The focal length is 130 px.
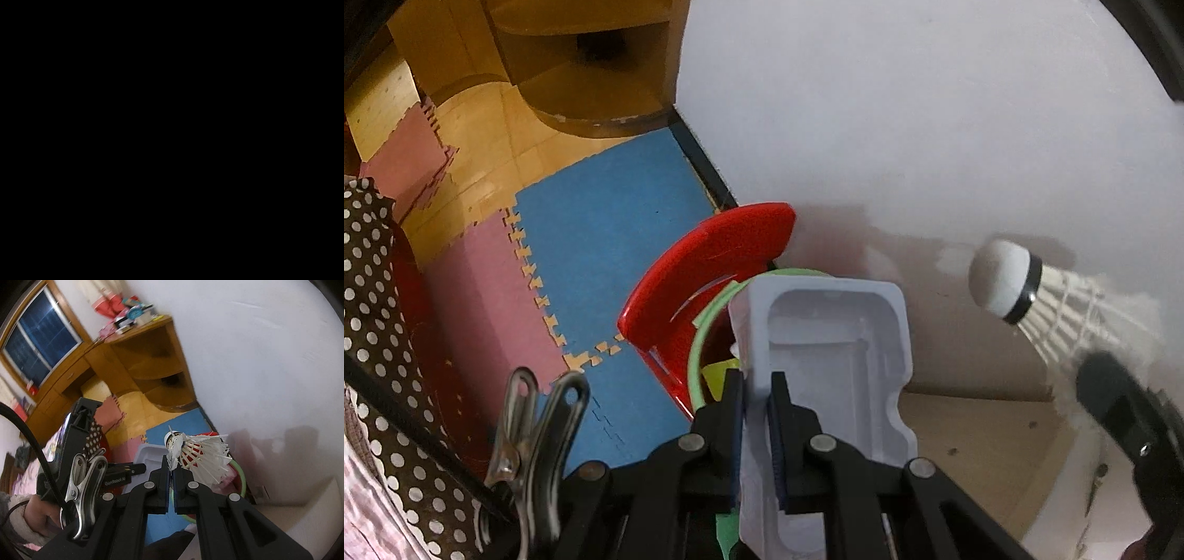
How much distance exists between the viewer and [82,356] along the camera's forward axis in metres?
1.132

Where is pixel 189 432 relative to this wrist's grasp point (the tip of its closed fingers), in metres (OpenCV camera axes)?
(0.149, 0.024, 0.997)

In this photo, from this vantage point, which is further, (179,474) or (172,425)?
(172,425)

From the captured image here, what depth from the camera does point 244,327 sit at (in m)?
0.203

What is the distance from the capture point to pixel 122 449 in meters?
1.279

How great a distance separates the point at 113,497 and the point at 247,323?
0.348 meters

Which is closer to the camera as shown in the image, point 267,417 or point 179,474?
point 179,474

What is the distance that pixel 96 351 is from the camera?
1.125m

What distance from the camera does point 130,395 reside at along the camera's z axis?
175.8 cm

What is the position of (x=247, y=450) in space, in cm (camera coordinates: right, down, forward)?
(33.8, 10.7, 52.1)

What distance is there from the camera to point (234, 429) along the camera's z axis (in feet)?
1.946

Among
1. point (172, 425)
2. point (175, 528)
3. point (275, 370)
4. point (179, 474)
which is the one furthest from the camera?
point (172, 425)

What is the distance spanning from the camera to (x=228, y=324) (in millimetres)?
244

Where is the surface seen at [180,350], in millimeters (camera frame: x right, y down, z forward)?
(57, -468, 741)

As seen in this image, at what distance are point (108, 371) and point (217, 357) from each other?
1.421 m

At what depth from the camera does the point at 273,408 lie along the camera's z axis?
0.254 metres

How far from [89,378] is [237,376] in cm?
221.6

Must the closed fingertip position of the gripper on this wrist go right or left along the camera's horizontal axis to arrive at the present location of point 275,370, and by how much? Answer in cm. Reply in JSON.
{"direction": "right", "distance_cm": 21.1}

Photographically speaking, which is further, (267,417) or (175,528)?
(175,528)

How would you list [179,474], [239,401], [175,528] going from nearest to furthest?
[179,474] < [239,401] < [175,528]

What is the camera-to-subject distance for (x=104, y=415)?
1.709 meters

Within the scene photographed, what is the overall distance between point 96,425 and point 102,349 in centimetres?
82.5

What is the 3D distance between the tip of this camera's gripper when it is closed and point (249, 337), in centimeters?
30.1

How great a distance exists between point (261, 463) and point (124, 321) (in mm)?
1191

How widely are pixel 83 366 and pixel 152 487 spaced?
1.747 meters

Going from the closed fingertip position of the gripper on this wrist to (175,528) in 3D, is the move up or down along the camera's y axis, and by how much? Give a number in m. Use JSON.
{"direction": "down", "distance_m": 0.713}

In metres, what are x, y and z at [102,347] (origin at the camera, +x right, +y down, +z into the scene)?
(-0.741, -0.829, 1.107)
